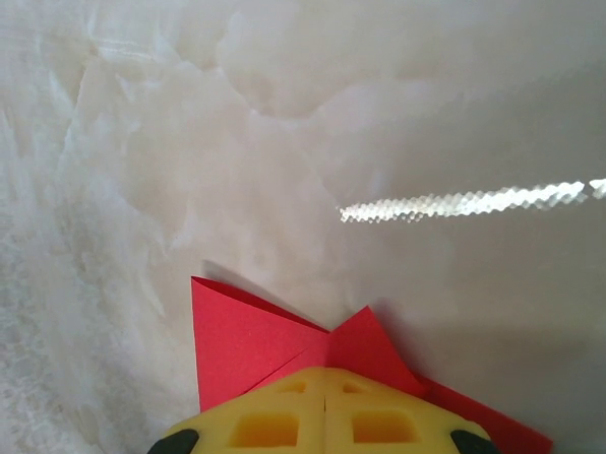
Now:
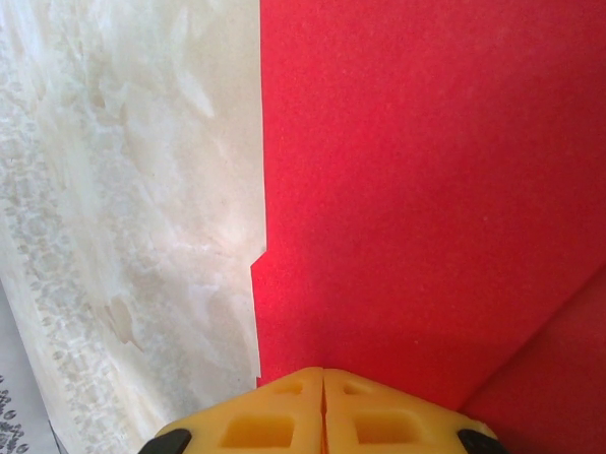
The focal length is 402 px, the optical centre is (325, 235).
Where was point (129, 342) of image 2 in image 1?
[95, 445]
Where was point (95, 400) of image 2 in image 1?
out of view
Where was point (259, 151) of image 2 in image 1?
[191, 347]
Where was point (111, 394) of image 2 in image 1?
out of view
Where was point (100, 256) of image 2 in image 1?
[73, 370]
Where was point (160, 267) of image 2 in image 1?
[124, 395]
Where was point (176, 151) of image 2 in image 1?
[137, 324]
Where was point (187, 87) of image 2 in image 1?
[145, 289]
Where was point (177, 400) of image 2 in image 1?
out of view
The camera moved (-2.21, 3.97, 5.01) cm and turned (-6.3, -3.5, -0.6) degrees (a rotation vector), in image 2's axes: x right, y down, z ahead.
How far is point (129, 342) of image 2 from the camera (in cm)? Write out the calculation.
Same point in image 1: (95, 445)
Lens distortion: small
Corrected for the turn = (95, 445) rotated by (6.3, 3.5, 0.6) degrees = (135, 384)
Shift in y = 384 - 342 = 42 px
Pixels from centre = 384 - 235 = 149 px
Depth = (focal length · move down - pixels from centre · move ahead) / shift = (402 · 3.97 - 149 · 5.01) / 42 = (1595.94 - 746.49) / 42 = 849.45 / 42 = 20.2 cm
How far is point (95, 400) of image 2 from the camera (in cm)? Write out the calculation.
Same point in image 1: out of view, so can't triangulate
Depth by eye ≈ 29.7 cm
